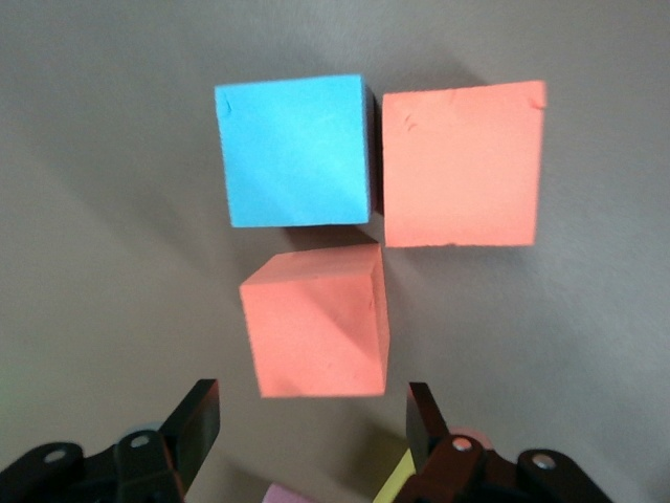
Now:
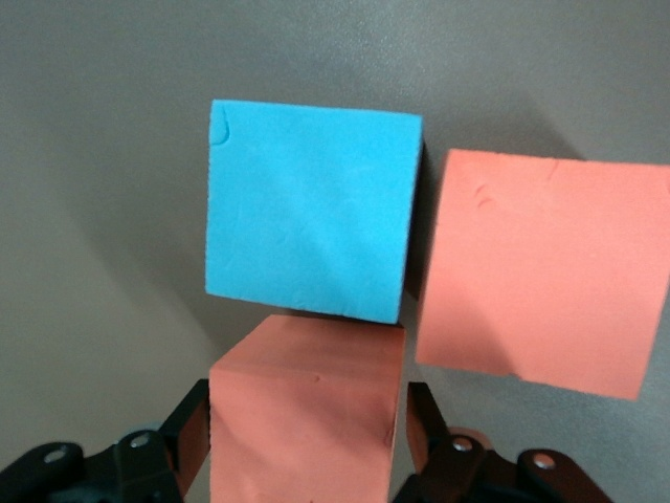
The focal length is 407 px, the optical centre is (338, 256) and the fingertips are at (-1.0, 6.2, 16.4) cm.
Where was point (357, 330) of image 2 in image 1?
[343, 250]
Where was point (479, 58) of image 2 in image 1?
[405, 24]
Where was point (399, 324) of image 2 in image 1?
[374, 239]
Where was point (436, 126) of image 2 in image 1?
[381, 81]
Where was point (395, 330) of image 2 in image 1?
[371, 245]
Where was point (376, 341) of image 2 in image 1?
[357, 252]
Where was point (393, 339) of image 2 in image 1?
[369, 249]
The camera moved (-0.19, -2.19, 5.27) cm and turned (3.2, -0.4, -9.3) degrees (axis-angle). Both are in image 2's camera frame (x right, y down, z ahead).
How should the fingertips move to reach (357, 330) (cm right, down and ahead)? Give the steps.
In image 1: (343, 250)
Lens distortion: small
With the camera's turn undone = (343, 250) rotated by (-3.2, 0.4, 9.3) degrees = (345, 274)
Shift in y = 274 − 330 = -56 px
Pixels from centre = 274 − 256 = 18 px
Depth = (focal length × move down − pixels from centre × move ahead) ÷ shift = (407 × (-2.19) − 18 × 5.27) ÷ (-56) = (-891.33 − 94.86) ÷ (-56) = -986.19 ÷ (-56) = 17.6 cm
Right of the camera = (x − centre x) × depth ÷ focal length = (357 − 338) × 17.6 ÷ 407 = 0.8 cm
Down from the camera = (y − centre y) × depth ÷ focal length = (330 − 256) × 17.6 ÷ 407 = 3.2 cm
Offset = (right, down, depth) − fingertips = (0.8, 3.2, 17.6) − (-1.0, 6.2, 16.4) = (1.8, -3.0, 1.2) cm
Would closing now pinch that exact spot? no
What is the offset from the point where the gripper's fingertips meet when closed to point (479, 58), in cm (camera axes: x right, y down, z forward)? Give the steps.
In image 1: (405, 24)
Lens distortion: small
With the camera's turn undone = (405, 24) rotated by (-3.2, 0.4, 9.3) degrees = (440, 66)
Shift in x = 440 − 479 = -39 px
Pixels from centre = 440 − 338 = 102 px
Depth = (focal length × move right − pixels from centre × move ahead) ÷ shift = (407 × (-0.19) − 102 × 5.27) ÷ (-39) = (-77.33 − 537.54) ÷ (-39) = -614.87 ÷ (-39) = 15.8 cm
Right of the camera ≈ 5.6 cm
Down from the camera ≈ -7.8 cm
Offset = (right, down, depth) − fingertips = (5.6, -7.8, 15.8) − (-1.0, 6.2, 16.4) = (6.6, -14.0, -0.6) cm
Would closing now pinch that exact spot? no
